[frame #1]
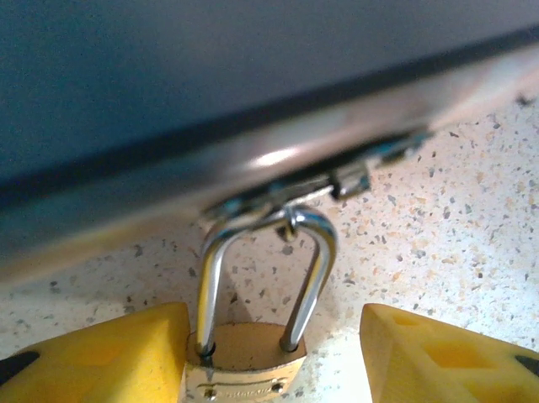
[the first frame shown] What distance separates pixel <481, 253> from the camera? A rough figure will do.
approximately 12 cm
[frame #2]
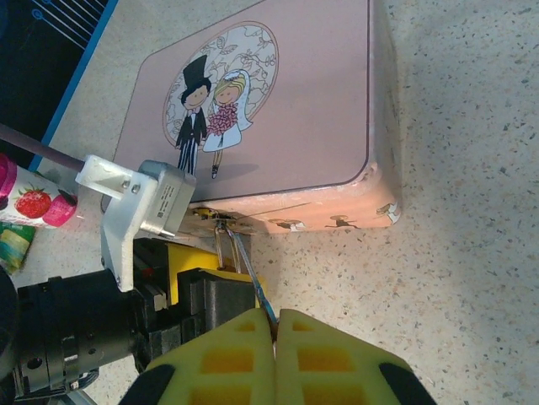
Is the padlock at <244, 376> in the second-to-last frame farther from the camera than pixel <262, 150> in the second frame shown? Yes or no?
no
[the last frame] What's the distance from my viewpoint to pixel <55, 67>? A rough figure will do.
approximately 67 cm
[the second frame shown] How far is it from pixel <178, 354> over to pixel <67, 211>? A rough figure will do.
approximately 49 cm
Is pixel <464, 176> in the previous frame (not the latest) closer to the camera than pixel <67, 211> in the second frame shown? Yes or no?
yes
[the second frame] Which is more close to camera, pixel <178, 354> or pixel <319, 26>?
pixel <178, 354>
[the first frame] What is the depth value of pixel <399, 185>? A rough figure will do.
approximately 12 cm
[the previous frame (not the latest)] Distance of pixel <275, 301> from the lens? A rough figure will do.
approximately 11 cm
